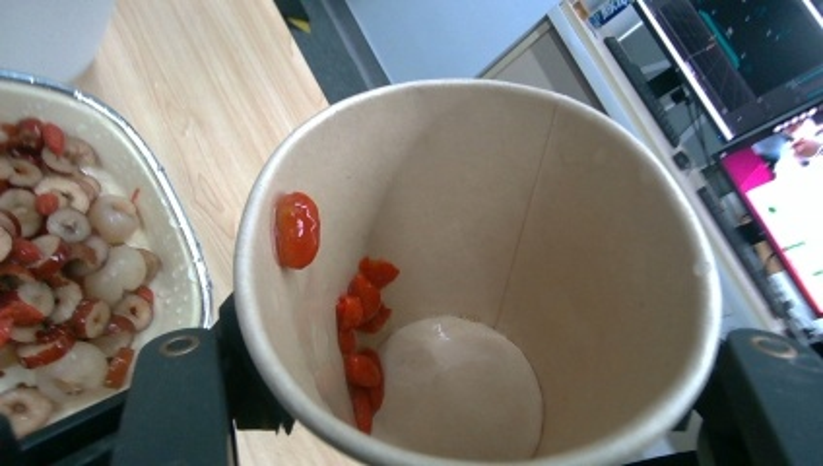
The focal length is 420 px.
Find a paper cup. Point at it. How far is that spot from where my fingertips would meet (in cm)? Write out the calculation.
Where the fingertips would meet: at (443, 257), depth ≈ 11.2 cm
Paper cup: at (476, 270), depth ≈ 15.8 cm
Forward = object depth - fingertip depth = 15.8 - 11.2 = 4.6 cm
Right of the fingertips ≈ 1.6 cm
Down from the fingertips ≈ 0.8 cm
Distance = √(forward² + right² + down²) = √(4.6² + 1.6² + 0.8²) = 4.9 cm
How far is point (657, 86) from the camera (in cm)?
158.4
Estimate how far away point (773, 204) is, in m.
1.371
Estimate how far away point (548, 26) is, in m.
1.283
